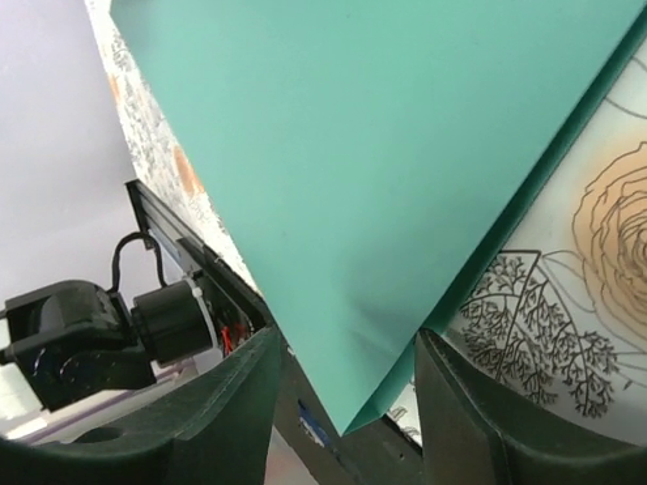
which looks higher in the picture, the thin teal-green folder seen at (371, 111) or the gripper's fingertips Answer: the thin teal-green folder seen at (371, 111)
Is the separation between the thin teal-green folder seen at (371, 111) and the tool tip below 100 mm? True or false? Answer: true
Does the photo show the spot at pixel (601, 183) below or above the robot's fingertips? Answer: above
